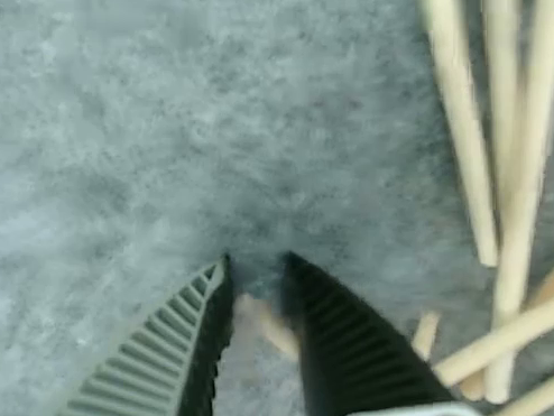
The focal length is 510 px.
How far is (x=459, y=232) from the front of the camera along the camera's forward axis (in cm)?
11.8

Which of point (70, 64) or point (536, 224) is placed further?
point (536, 224)

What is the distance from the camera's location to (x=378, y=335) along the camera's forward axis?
0.319 ft

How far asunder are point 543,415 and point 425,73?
10.2 cm

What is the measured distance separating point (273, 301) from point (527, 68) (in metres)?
0.075

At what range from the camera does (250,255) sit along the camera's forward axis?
0.116 meters

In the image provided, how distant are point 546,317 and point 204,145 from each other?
8.5 centimetres

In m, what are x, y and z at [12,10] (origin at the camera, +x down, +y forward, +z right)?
(-0.037, 0.096, -0.049)

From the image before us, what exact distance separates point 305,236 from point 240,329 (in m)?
0.029

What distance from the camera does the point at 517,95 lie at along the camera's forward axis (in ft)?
0.347

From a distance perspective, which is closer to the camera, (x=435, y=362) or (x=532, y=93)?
(x=532, y=93)

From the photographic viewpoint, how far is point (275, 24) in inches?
3.91

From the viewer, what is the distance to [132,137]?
105 millimetres

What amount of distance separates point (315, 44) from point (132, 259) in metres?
0.061

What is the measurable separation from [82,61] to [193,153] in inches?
1.07

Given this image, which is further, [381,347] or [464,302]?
[464,302]

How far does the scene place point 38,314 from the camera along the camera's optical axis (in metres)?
0.119

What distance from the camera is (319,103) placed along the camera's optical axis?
0.345 ft

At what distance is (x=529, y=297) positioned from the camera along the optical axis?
0.126 meters

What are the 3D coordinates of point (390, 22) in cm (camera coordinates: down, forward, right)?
(-3.7, 10.1, 2.3)

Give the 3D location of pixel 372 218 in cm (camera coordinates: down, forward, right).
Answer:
(0.2, 11.5, 2.2)
